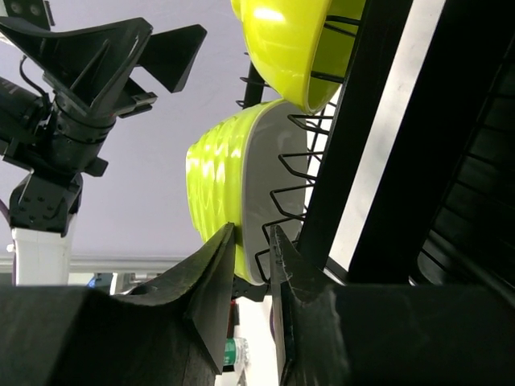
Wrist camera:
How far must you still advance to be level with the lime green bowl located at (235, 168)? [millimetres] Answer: 27 mm in the pointing direction.
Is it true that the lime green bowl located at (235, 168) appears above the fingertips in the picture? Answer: Yes.
